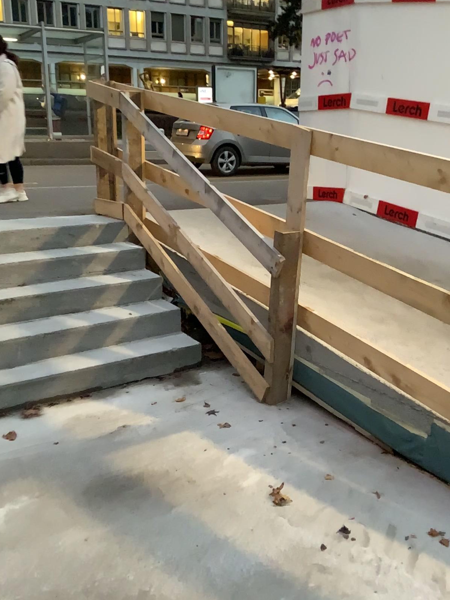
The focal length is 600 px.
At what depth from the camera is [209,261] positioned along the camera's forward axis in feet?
12.5

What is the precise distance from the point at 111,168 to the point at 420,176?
280 cm

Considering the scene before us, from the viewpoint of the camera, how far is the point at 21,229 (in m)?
4.41

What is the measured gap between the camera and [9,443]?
3.02 m

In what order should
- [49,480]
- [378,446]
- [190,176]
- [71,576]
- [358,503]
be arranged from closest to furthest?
[71,576] → [358,503] → [49,480] → [378,446] → [190,176]

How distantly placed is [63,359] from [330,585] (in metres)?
2.14

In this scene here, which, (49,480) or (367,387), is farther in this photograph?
(367,387)

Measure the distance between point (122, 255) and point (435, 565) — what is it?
120 inches

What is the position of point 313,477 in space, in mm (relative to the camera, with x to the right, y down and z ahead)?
(397, 792, 2679)

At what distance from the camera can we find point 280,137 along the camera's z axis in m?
3.13

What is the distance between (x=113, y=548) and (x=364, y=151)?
6.44 ft

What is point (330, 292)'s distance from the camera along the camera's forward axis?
3.94 metres

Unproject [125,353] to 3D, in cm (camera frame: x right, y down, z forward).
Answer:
(-62, 34, 376)

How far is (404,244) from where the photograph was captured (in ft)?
16.2

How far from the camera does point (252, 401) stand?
3.43 metres

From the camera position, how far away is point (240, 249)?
4458mm

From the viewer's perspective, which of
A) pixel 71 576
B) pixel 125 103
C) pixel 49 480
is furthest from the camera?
pixel 125 103

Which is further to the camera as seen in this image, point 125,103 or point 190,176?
point 125,103

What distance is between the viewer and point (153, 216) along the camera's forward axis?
427 cm

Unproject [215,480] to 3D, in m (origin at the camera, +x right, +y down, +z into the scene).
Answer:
(-0.04, 0.80, 2.69)

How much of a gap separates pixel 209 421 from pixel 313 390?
594 mm

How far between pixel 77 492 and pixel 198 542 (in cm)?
64

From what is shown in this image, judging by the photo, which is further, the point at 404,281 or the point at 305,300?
the point at 305,300
